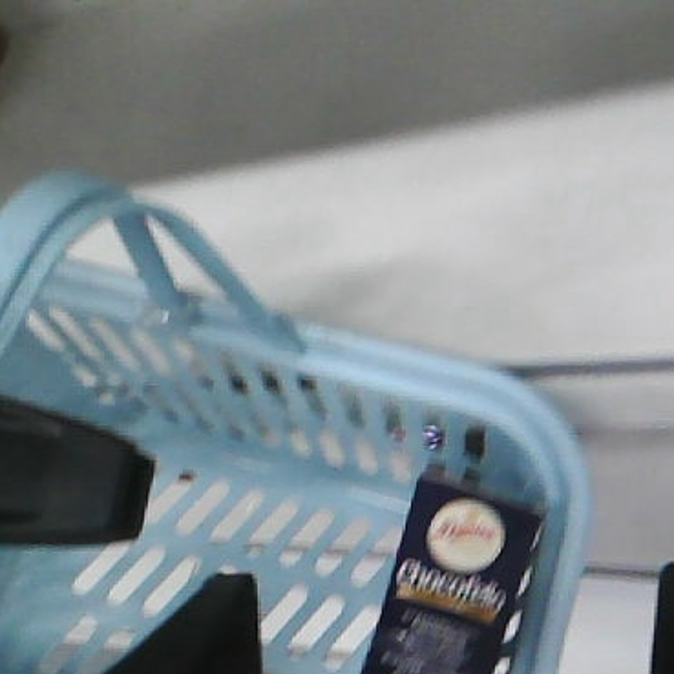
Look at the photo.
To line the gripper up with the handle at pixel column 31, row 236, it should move 92 millimeters left and 35 millimeters up.
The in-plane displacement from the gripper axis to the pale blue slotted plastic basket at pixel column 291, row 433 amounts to 70 millimeters left and 84 millimeters down.
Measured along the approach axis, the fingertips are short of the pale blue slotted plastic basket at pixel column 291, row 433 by 272 millimeters.
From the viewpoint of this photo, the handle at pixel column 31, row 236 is 200 millimeters away.
